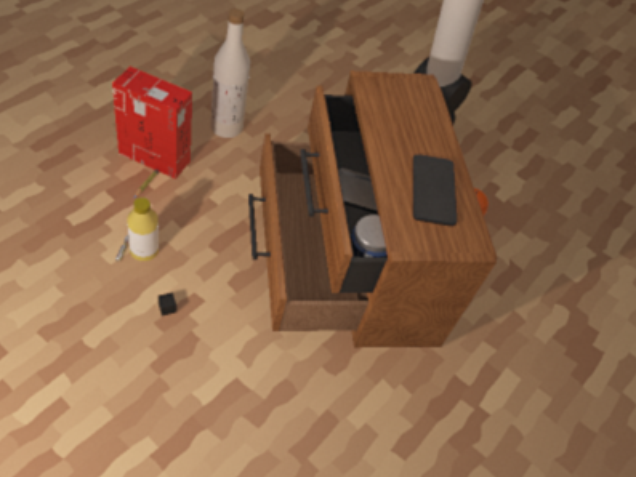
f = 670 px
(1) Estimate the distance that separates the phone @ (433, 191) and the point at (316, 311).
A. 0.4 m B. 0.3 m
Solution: B.
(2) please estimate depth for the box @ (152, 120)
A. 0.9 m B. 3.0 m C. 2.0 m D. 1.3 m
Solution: D.
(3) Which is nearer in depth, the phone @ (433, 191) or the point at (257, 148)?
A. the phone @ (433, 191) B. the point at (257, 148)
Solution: A.
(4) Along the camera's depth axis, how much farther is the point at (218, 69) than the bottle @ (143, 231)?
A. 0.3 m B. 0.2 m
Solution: B.
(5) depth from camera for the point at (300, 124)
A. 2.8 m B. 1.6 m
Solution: B.
